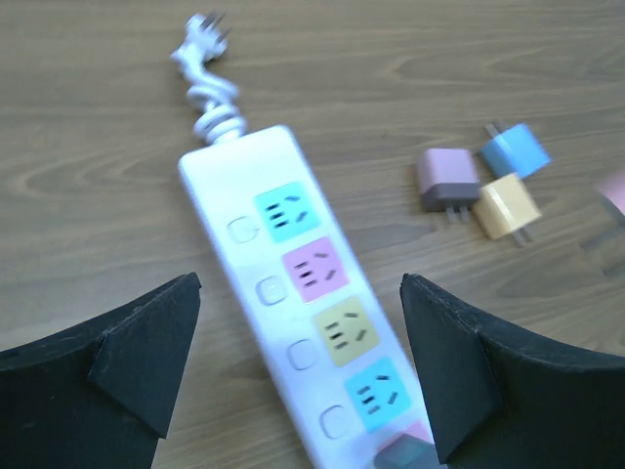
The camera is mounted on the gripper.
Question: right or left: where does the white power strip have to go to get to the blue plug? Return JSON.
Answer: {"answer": "right"}

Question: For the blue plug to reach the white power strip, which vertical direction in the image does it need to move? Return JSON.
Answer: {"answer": "down"}

